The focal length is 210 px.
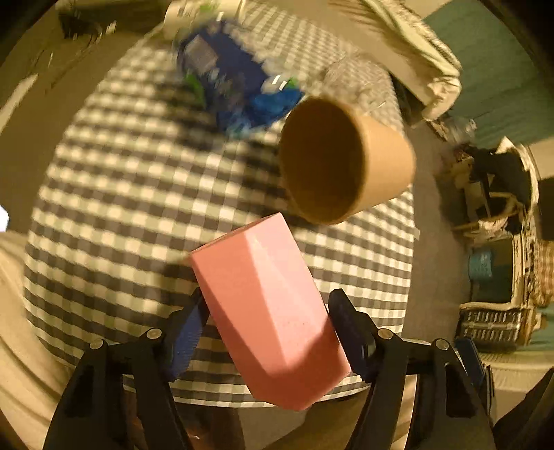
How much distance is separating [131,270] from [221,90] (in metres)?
0.136

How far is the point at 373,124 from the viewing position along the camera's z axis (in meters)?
0.113

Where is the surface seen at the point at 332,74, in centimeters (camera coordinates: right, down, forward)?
(9.0, -23.1, 22.9)

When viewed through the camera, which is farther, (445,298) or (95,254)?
(445,298)

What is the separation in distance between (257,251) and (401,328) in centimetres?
23.8

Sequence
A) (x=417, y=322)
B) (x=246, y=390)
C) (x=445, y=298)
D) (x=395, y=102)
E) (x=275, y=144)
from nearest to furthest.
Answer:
1. (x=246, y=390)
2. (x=275, y=144)
3. (x=395, y=102)
4. (x=417, y=322)
5. (x=445, y=298)

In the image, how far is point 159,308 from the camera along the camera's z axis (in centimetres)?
12.9

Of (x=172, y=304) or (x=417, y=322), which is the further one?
(x=417, y=322)

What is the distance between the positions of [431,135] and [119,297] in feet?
7.791

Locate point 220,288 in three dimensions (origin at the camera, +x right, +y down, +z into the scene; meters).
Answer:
(-0.021, 0.021, 0.086)

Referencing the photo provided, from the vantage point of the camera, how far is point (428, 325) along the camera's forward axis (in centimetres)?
108.5

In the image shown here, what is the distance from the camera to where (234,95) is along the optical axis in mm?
111

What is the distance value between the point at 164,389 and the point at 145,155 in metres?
0.155

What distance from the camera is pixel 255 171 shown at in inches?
6.62

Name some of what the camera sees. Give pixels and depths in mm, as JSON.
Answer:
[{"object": "pink cup", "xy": [273, 318], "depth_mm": 86}]

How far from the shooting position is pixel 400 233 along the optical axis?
0.743 feet

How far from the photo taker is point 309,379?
3.41 inches

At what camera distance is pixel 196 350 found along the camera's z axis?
133 mm
